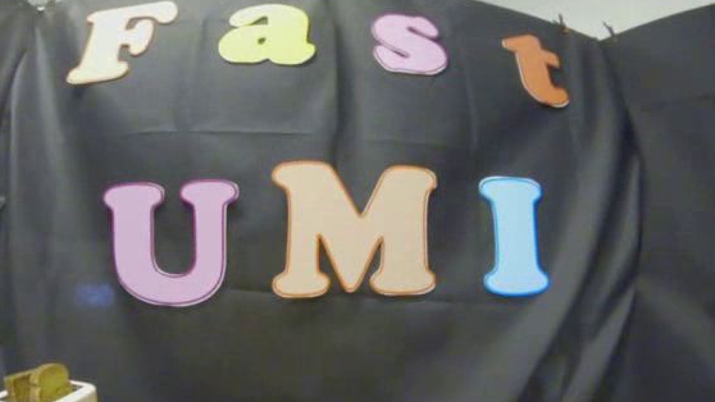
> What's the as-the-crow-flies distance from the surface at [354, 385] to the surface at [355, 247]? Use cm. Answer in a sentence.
A straight line from the surface at [354, 385] to the surface at [355, 247] would be 31.9 centimetres long.
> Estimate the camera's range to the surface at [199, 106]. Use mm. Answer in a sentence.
The z-distance from the camera to the surface at [199, 106] is 886 millimetres.
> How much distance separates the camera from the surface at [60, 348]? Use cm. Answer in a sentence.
From the viewpoint of this photo, the surface at [60, 348] is 70.5 centimetres away.
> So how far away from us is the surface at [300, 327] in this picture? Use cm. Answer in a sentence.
Measured from the camera, the surface at [300, 327] is 78.0 centimetres away.
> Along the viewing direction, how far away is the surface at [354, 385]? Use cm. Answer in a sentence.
In this image, the depth of the surface at [354, 385] is roughly 76.6 centimetres.
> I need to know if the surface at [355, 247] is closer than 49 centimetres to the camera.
No.
